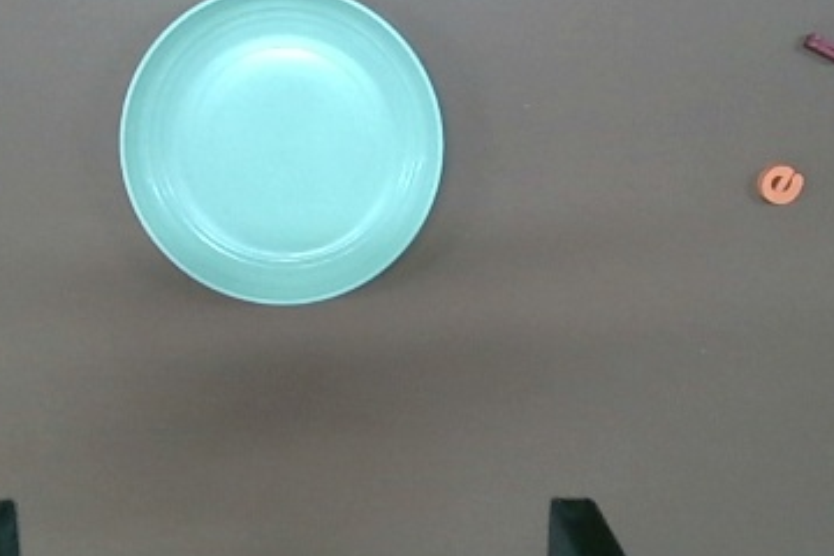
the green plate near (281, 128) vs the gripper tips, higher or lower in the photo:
higher
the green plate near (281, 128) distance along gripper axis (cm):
40.9
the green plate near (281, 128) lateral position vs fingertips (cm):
left by 2.9
